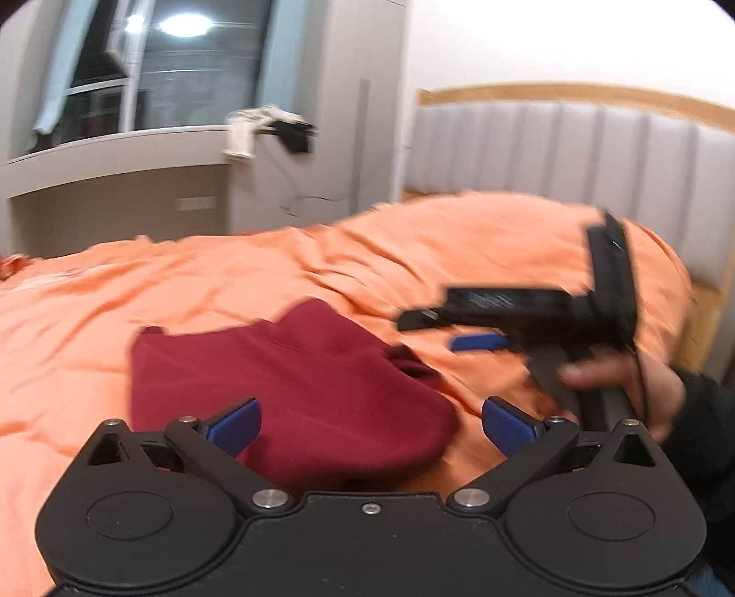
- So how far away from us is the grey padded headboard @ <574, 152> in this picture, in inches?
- 34.2in
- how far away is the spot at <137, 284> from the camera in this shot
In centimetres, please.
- 47.1cm
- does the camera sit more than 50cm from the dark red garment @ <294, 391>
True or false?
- False
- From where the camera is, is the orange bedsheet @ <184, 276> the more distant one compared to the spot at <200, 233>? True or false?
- False
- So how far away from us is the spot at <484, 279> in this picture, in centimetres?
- 55.7cm
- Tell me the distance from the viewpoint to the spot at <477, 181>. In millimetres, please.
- 1207mm
